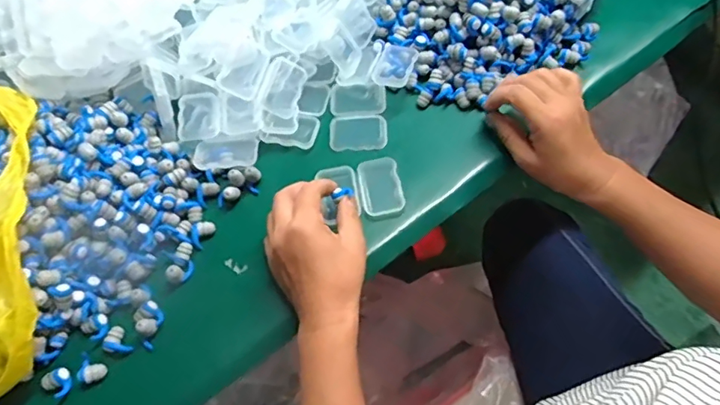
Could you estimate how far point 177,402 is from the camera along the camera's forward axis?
428 mm

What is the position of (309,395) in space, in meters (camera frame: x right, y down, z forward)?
(-0.036, 0.138, 0.369)

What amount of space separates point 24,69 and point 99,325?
0.774ft

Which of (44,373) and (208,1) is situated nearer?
(44,373)

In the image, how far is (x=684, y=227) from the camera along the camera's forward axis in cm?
42.6

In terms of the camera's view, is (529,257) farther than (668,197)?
Yes

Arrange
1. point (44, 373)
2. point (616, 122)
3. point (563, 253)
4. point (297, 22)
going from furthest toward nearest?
1. point (616, 122)
2. point (563, 253)
3. point (297, 22)
4. point (44, 373)

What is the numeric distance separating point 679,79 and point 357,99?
107.3 centimetres

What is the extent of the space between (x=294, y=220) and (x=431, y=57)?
0.234m

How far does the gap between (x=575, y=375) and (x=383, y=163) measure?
309 mm

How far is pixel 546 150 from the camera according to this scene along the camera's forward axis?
0.433 meters

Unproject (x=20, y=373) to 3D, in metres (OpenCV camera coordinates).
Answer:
(-0.255, 0.128, 0.399)

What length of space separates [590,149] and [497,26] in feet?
0.500

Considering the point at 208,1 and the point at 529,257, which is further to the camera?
the point at 529,257

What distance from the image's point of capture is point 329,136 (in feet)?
1.647

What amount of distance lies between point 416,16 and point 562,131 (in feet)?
0.656

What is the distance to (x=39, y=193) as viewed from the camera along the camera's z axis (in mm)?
423

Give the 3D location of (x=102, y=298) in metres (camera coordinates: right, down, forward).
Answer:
(-0.217, 0.081, 0.442)

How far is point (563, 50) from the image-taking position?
1.654 ft

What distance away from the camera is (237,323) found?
43.7cm

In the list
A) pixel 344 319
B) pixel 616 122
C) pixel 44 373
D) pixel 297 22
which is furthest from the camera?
pixel 616 122

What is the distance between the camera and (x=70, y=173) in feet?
1.445

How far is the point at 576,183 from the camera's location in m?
0.438
